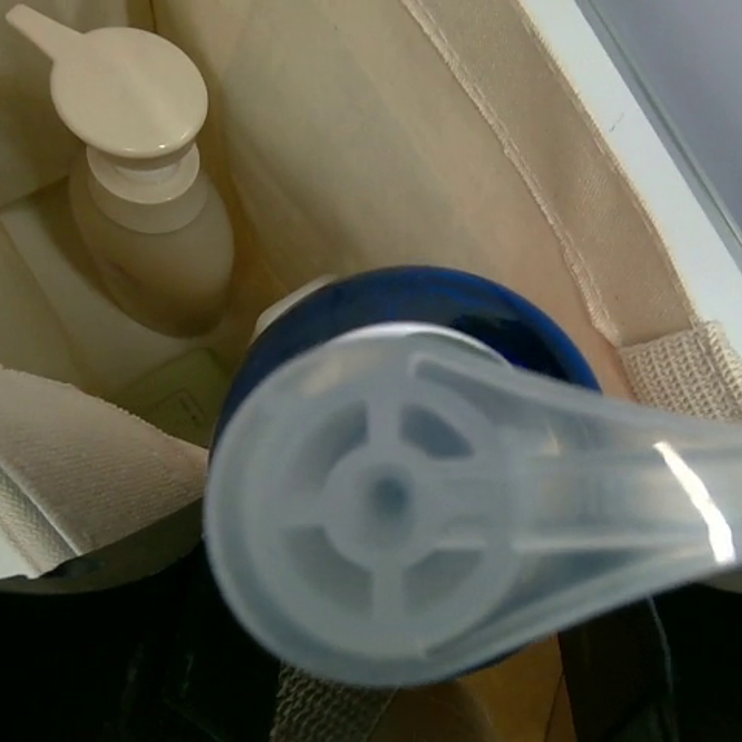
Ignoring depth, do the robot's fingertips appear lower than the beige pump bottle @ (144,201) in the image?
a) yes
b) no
a
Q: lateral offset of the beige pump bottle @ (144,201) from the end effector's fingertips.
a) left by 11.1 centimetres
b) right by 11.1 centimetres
a
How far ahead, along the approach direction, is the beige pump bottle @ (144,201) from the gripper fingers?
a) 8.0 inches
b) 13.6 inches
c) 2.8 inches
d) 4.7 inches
d
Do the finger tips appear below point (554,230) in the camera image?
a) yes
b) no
a
